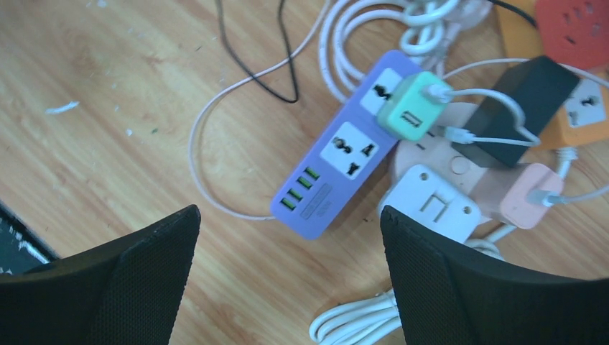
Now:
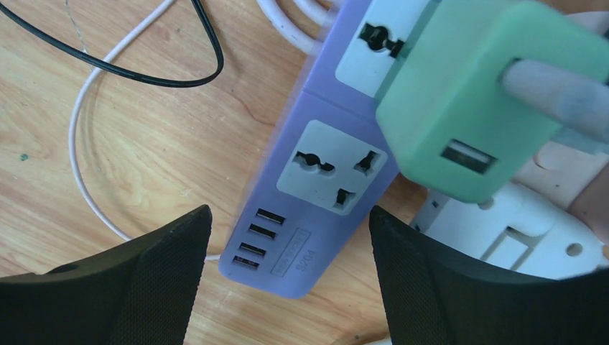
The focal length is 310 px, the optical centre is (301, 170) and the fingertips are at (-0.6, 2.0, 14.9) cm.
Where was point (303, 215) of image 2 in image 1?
[329, 176]
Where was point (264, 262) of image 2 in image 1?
[299, 206]
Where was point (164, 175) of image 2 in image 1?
[240, 157]
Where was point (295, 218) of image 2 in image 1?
[325, 177]
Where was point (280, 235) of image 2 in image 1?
[313, 187]
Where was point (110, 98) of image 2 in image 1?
[225, 107]
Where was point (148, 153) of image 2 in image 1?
[235, 141]
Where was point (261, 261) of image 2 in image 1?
[297, 205]
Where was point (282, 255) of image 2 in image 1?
[311, 202]
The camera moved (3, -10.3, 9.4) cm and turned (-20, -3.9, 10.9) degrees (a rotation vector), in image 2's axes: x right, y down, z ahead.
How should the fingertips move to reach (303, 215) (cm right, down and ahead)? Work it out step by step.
In image 1: (329, 176)
Lens distortion: small
Corrected for the turn = (329, 176) rotated by (20, 3.9, -10.9) degrees = (343, 56)
Shift in y = 56 − 215 = -159 px
Pixels from centre = 56 − 170 = -114 px
Depth = (focal length × move down − pixels from centre × move ahead) ÷ shift = (310 × (-10.3) − (-114) × 9.4) ÷ (-159) = (-3193 − (-1071.6)) ÷ (-159) = -2121.4 ÷ (-159) = 13.3 cm
Right of the camera = (x − centre x) × depth ÷ focal length = (303 − 301) × 13.3 ÷ 310 = 0.1 cm
Down from the camera = (y − centre y) × depth ÷ focal length = (215 − 170) × 13.3 ÷ 310 = 1.9 cm
From the fingertips = (right, down, depth) − fingertips = (0.1, 1.9, 13.3) − (-0.6, 2.0, 14.9) = (0.7, -0.1, -1.6) cm
Between the fingers? maybe
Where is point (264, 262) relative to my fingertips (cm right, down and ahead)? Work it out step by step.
In image 1: (299, 206)
Lens distortion: small
Corrected for the turn = (299, 206) rotated by (20, 3.9, -10.9) degrees = (317, 95)
Shift in y = 95 − 262 = -167 px
Pixels from centre = 95 − 170 = -75 px
Depth = (focal length × move down − pixels from centre × move ahead) ÷ shift = (310 × (-10.3) − (-75) × 9.4) ÷ (-167) = (-3193 − (-705)) ÷ (-167) = -2488 ÷ (-167) = 14.9 cm
Right of the camera = (x − centre x) × depth ÷ focal length = (264 − 301) × 14.9 ÷ 310 = -1.8 cm
Down from the camera = (y − centre y) × depth ÷ focal length = (262 − 170) × 14.9 ÷ 310 = 4.4 cm
From the fingertips = (right, down, depth) − fingertips = (-1.8, 4.4, 14.9) − (-0.6, 2.0, 14.9) = (-1.2, 2.4, 0.0) cm
Between the fingers? maybe
